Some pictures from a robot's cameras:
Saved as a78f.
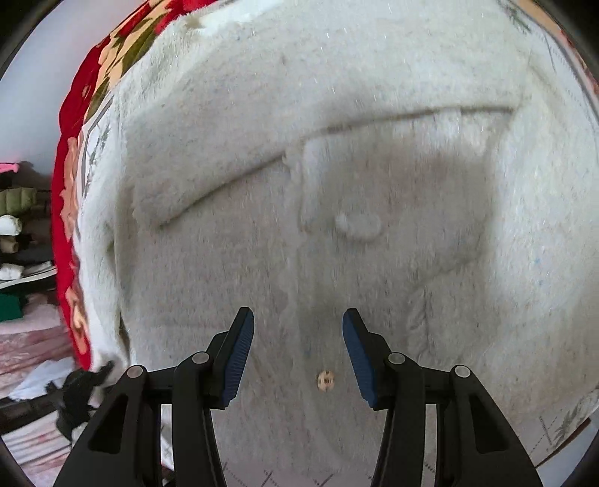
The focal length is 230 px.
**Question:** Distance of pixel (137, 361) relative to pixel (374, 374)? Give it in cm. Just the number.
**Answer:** 20.1

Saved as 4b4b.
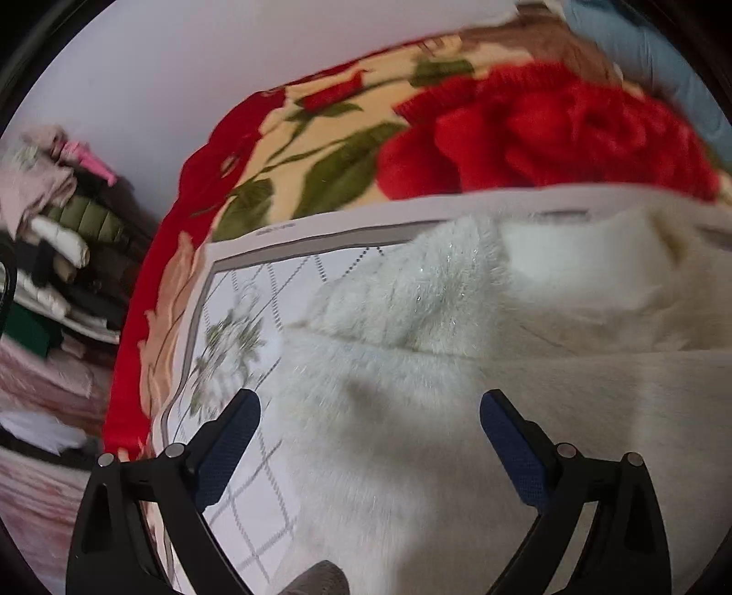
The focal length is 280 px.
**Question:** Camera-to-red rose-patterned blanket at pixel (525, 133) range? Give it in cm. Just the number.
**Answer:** 20.7

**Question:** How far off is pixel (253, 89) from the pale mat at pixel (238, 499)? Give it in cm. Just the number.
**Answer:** 94.5

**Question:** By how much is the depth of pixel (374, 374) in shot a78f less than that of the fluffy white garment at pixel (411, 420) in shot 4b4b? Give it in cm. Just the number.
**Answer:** 9.1

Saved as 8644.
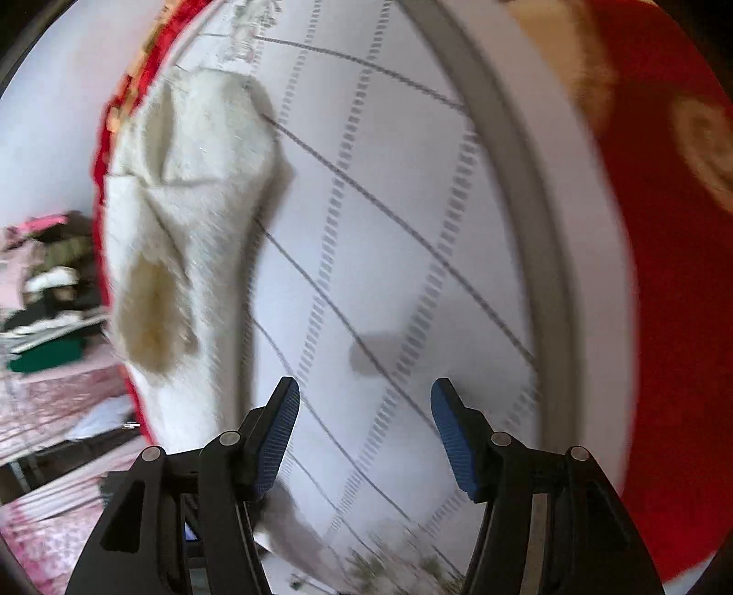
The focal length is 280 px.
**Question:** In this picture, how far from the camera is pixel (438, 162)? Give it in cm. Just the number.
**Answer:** 9.2

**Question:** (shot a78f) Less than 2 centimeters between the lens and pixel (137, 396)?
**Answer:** No

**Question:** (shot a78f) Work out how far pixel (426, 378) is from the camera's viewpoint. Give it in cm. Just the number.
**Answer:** 5.7

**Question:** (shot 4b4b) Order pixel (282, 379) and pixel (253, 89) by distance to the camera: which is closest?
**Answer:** pixel (282, 379)

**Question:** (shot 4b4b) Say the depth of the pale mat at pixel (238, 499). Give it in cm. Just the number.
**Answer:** 17.6

